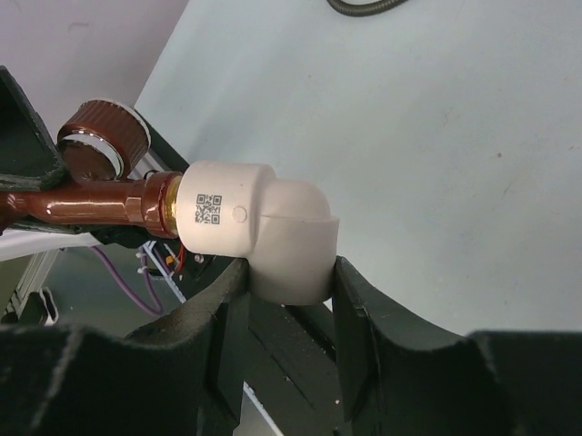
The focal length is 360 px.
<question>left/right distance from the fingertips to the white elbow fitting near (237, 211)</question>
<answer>1.9 centimeters left</answer>
